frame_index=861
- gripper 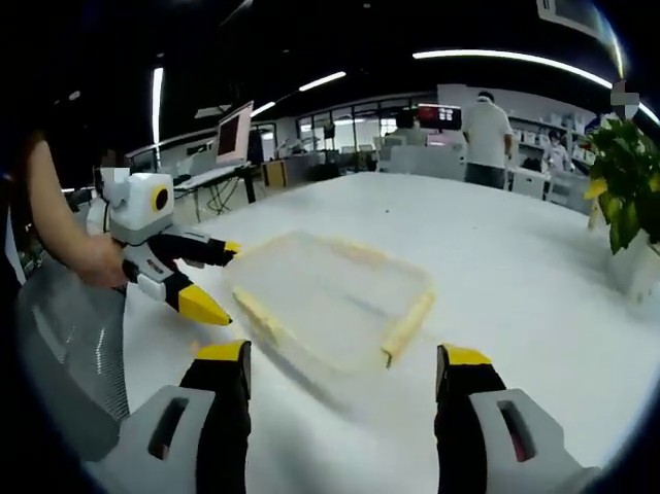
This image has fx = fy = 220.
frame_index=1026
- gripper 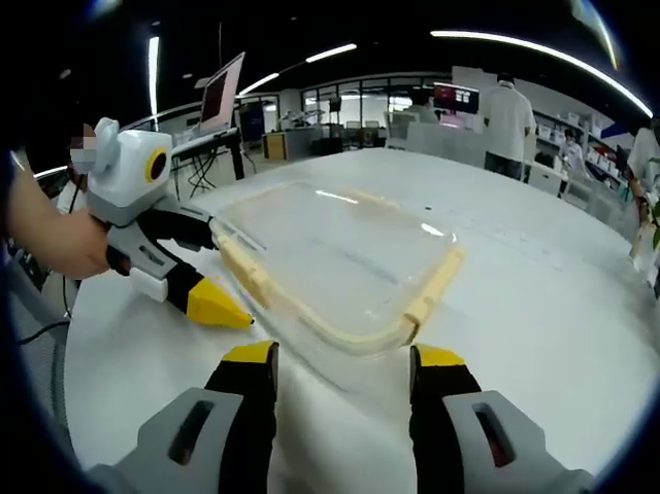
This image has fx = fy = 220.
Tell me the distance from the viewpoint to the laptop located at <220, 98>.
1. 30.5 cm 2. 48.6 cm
2
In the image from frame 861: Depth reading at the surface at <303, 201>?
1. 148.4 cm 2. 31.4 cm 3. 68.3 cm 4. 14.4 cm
3
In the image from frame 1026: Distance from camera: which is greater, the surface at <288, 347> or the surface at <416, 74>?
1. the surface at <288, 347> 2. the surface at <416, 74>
2
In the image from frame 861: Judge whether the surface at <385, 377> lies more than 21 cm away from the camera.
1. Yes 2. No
2
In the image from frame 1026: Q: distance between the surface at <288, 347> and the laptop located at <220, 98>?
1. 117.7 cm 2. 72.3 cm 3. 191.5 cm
2
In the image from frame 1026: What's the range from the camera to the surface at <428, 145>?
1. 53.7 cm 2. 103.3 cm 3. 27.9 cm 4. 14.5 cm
2
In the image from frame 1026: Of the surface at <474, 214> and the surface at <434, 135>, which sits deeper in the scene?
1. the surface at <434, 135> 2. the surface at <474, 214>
1
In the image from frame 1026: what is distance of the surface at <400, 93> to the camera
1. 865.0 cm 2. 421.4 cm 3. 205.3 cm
2
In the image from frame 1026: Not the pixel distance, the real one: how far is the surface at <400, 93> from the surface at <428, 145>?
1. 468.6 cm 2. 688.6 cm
1
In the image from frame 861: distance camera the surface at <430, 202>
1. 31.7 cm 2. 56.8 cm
2
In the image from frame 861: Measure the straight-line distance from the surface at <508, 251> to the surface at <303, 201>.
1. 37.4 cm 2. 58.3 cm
2
